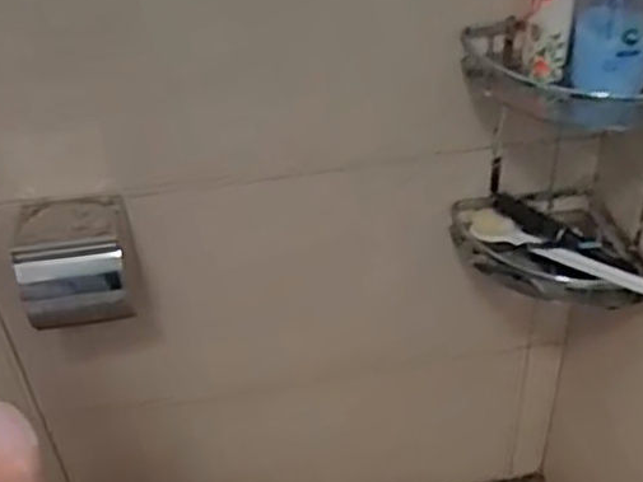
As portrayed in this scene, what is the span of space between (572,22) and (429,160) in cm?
23.3

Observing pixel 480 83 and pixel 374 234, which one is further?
pixel 374 234

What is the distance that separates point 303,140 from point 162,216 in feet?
0.672

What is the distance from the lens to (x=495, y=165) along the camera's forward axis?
3.488ft

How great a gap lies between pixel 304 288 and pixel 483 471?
56.6 centimetres

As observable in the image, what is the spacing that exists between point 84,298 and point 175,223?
135mm

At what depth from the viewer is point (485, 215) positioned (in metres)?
1.055

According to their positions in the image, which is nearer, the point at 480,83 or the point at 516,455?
the point at 480,83

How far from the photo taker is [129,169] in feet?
2.924

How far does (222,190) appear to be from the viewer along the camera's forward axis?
0.931 metres

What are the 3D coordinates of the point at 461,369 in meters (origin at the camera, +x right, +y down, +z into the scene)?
(0.226, 0.208, 1.287)

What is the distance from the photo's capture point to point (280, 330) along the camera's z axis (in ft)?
3.719

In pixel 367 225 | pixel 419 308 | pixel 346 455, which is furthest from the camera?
pixel 346 455

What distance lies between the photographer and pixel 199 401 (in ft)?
3.854

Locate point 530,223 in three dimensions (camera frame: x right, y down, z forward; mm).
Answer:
(265, -23, 1009)

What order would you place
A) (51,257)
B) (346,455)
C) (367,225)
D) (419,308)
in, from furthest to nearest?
(346,455)
(419,308)
(367,225)
(51,257)

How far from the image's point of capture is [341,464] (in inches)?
52.27

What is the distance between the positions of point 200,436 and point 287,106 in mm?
614

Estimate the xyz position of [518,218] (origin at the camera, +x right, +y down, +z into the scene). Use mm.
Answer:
(251, -29, 1015)

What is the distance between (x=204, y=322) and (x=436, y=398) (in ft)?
1.417

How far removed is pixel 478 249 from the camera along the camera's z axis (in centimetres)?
103.7

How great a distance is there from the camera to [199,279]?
104.1 centimetres
